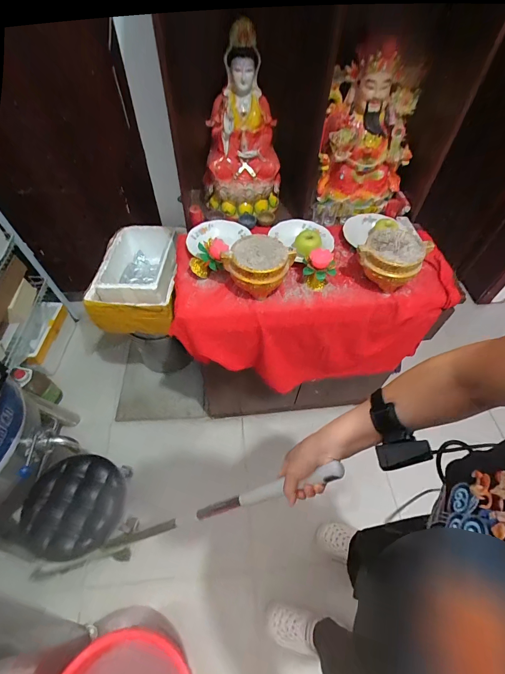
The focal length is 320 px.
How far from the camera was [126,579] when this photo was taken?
1154 mm

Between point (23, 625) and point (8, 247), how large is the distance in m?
1.403

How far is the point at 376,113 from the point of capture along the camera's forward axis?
1119 mm

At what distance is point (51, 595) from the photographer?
111.8 centimetres

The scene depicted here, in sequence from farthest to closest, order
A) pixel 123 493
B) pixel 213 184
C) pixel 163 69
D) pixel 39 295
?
pixel 39 295
pixel 123 493
pixel 213 184
pixel 163 69

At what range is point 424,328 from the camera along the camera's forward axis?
0.964 metres

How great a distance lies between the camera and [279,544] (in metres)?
1.223

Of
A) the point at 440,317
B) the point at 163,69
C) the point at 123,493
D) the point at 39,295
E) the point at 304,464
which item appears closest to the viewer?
the point at 304,464

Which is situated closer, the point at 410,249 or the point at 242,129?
the point at 410,249

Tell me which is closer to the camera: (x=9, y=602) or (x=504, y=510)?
(x=504, y=510)

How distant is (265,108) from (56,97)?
2.537 ft

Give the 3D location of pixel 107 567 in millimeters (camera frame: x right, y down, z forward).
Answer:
(-530, 842, 1182)

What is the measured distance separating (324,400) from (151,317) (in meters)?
0.850

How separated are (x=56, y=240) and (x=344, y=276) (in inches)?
60.58

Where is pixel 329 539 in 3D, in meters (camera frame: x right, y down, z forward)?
(0.284, 0.748, 1.190)

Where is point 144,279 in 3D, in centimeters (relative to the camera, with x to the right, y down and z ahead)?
(-44.0, -23.2, 131.6)

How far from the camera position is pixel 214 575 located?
1.160 m

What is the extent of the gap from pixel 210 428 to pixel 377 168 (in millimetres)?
1249

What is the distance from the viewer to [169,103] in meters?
0.812

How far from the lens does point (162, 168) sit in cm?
131.5

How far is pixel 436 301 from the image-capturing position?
0.913 m

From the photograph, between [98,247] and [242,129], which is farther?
[98,247]

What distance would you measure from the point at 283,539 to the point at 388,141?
4.803ft
